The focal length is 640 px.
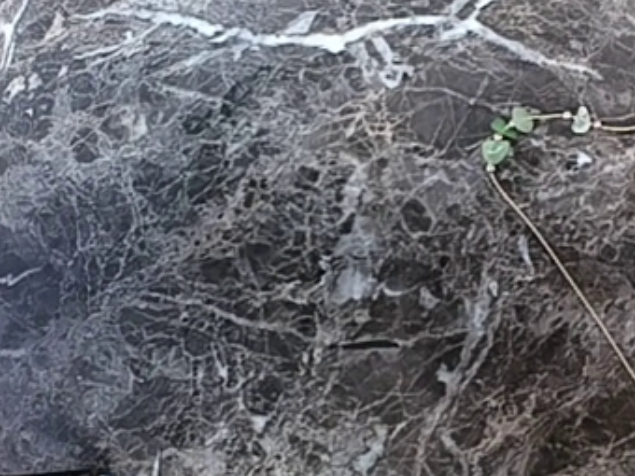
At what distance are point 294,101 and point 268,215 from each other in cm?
4.0

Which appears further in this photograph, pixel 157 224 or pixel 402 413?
pixel 157 224

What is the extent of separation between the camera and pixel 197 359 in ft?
0.685

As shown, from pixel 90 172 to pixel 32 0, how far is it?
0.122m

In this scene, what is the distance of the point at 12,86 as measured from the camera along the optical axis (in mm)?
286

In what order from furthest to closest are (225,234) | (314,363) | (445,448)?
1. (225,234)
2. (314,363)
3. (445,448)

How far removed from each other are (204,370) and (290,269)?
45 mm

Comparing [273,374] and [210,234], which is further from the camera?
[210,234]

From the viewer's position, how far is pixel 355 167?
0.200 metres

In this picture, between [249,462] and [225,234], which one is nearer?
[249,462]

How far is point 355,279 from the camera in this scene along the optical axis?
0.631 ft

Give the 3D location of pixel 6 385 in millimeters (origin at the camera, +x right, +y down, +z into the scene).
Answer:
(-131, 64, 245)

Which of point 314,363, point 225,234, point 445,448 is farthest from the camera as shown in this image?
point 225,234

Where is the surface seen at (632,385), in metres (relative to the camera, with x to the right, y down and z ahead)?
(0.084, 0.040, 0.153)

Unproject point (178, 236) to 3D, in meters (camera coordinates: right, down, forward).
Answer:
(-0.049, -0.001, 0.223)

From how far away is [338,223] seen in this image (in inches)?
7.82

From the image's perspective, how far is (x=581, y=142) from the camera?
0.172 metres

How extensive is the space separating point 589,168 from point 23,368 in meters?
0.224

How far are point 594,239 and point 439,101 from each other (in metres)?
0.064

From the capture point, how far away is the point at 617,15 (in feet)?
0.571

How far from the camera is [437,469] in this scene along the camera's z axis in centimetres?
17.0

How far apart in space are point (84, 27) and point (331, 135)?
144mm

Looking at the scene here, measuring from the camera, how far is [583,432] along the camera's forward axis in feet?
0.512
